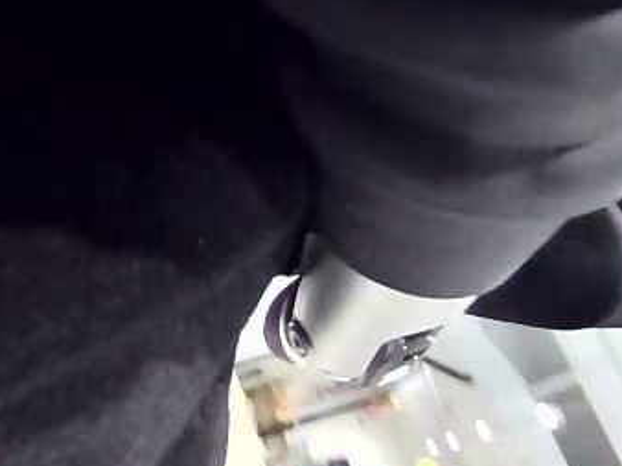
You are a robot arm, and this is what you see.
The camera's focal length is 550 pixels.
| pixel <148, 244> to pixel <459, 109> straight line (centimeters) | 4 |
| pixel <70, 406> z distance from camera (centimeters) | 6 |
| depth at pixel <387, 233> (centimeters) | 8 |
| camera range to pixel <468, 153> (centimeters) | 7 |
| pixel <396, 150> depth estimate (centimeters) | 7 |
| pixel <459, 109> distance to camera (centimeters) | 6 |
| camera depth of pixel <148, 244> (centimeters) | 7 |
